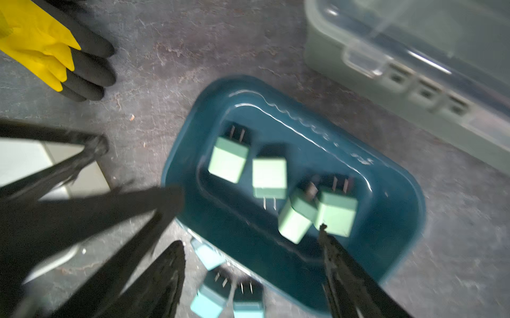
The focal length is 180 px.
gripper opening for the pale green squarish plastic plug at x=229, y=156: 0.042 meters
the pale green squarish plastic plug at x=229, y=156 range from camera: 0.219 meters
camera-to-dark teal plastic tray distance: 0.245 meters
